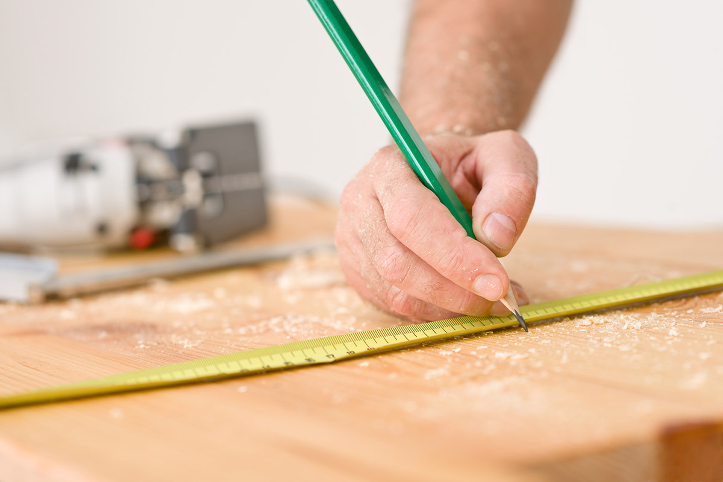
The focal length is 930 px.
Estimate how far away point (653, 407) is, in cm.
31.4
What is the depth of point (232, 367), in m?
0.357
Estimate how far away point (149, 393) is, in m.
0.344
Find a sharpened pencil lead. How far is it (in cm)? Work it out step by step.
Location: (513, 308)
Edges: (507, 290), (526, 332)
Span in the image = sqrt((526 - 507)^2 + (332 - 290)^2) = 46 px
Physical span: about 1.9 cm
Distance from the camera = focal length * physical span / span in the image = 930 * 1.9 / 46 = 38.4 cm
